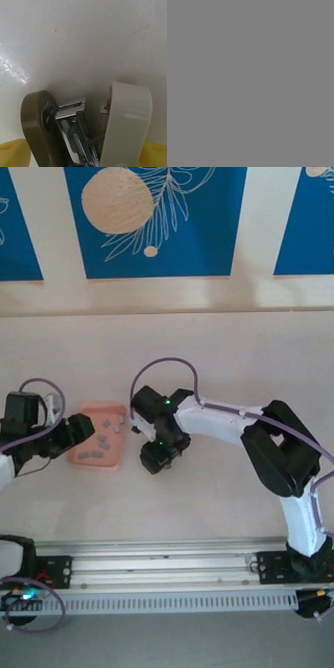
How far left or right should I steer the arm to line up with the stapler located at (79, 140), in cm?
0.1 centimetres left, more or less.

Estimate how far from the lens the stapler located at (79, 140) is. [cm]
Depth: 7.3 centimetres.

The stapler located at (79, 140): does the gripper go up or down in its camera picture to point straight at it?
Up in the wrist-cam view.

